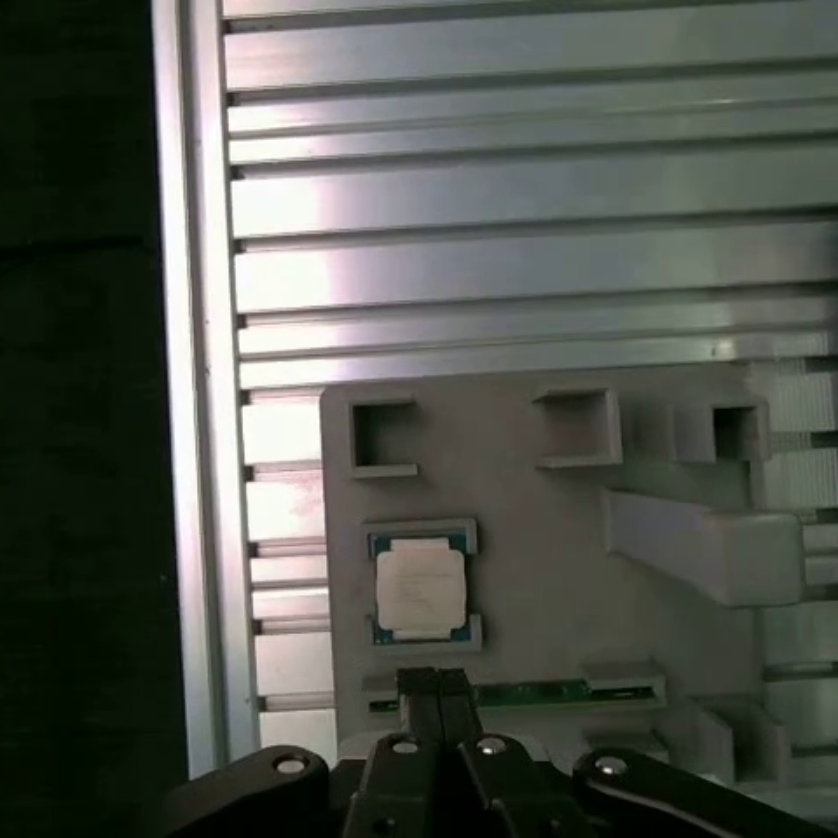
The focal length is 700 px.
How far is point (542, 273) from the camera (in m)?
0.363
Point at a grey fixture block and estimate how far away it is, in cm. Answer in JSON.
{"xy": [741, 557], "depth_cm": 21.3}
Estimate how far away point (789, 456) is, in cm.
35.8
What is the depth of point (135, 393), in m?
1.209
